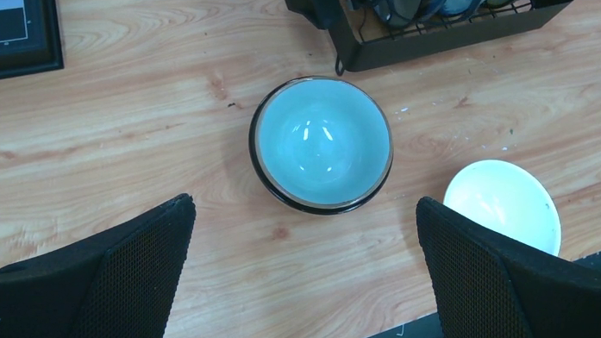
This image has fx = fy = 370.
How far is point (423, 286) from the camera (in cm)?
36.9
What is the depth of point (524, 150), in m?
0.43
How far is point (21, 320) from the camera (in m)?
0.06
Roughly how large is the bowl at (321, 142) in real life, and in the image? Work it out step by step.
Actual size ≈ 12.5 cm
Edges: (249, 145), (391, 145)
Size in pixels = 391 − 249 = 142 px
